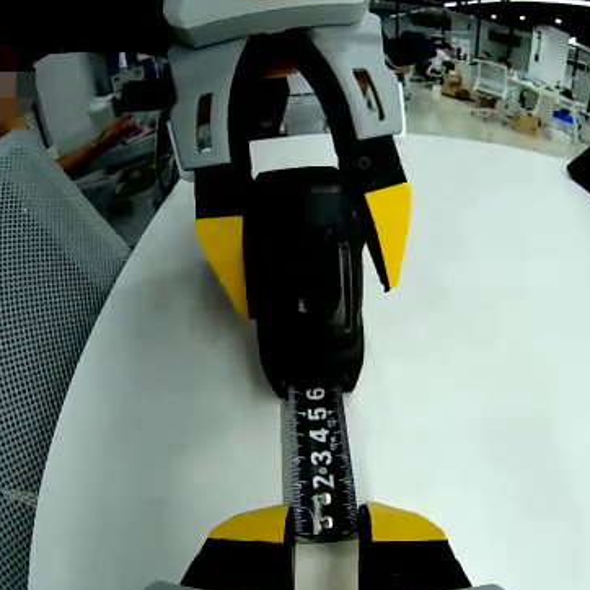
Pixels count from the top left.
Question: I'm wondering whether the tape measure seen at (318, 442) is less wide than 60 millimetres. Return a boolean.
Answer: true

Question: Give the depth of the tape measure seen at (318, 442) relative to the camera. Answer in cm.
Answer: 13.3 centimetres

